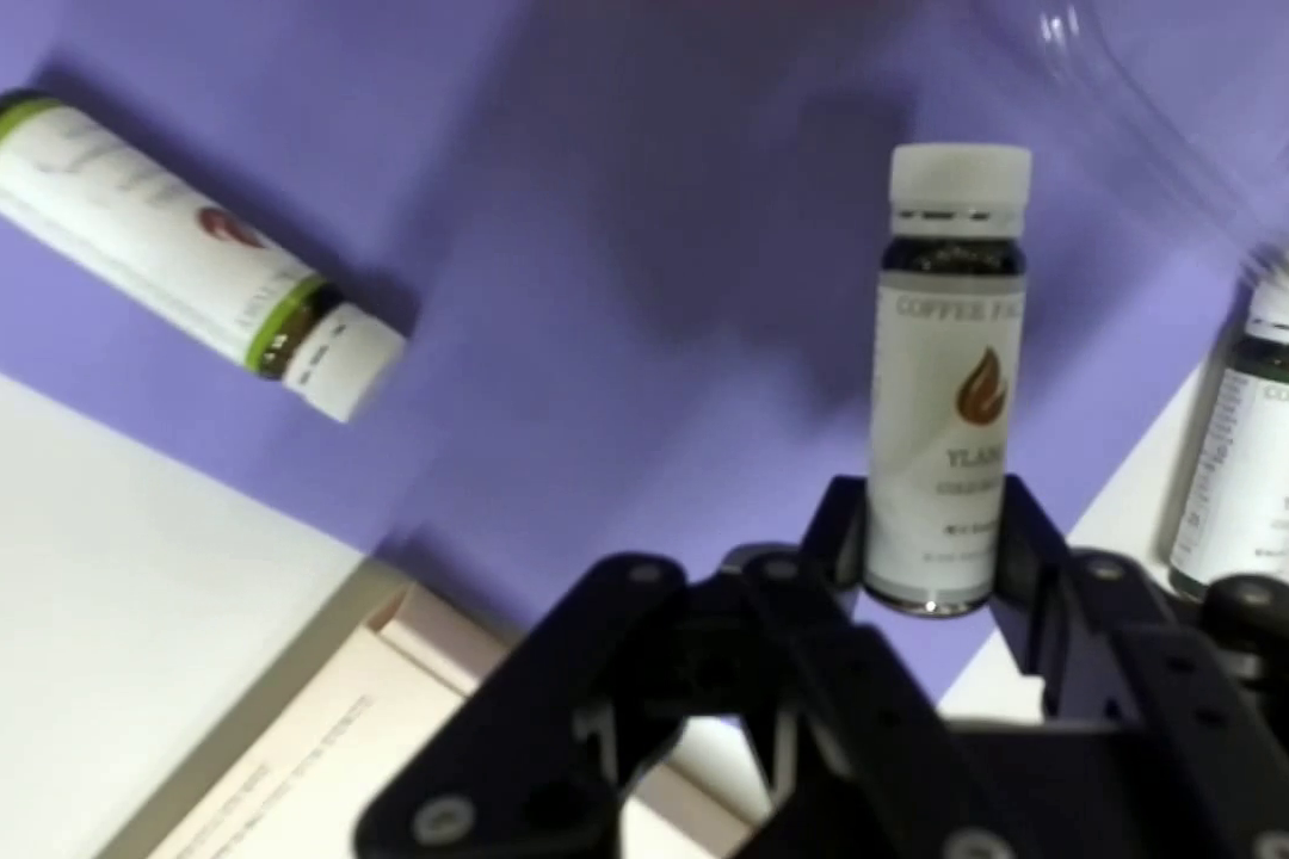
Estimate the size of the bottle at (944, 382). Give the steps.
Actual size ≈ 7.8 cm
Edges: (930, 617), (960, 144)
Size in pixels = √((960 - 930)² + (617 - 144)²) = 474 px
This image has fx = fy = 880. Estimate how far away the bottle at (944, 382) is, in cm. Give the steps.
Distance = focal length × actual size / size in pixels = 880 × 7.8 / 474 = 14.5 cm
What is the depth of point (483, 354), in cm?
19.5
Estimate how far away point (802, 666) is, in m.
0.099
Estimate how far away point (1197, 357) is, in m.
0.210
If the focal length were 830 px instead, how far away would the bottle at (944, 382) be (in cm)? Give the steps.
Distance = focal length × actual size / size in pixels = 830 × 7.8 / 474 = 13.7 cm
